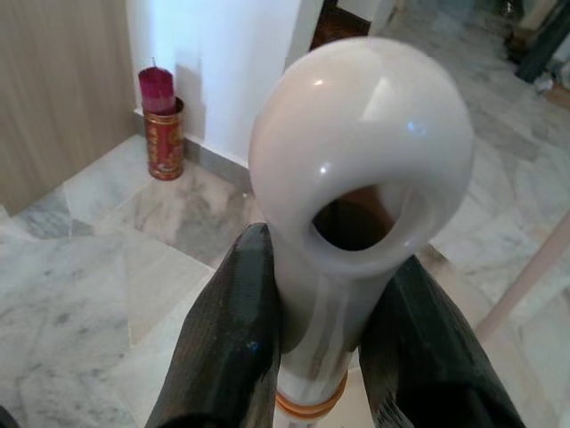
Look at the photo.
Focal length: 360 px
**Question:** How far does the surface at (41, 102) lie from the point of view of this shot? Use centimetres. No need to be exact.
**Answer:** 82 centimetres.

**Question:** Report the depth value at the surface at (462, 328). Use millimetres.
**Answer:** 63 millimetres.

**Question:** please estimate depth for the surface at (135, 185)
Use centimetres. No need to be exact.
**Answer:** 105 centimetres.

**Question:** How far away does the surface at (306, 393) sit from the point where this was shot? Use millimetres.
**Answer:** 92 millimetres.

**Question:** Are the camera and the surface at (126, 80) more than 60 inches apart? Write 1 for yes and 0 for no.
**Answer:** 0

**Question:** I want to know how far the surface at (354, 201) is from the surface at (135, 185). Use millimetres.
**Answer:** 1088 millimetres.

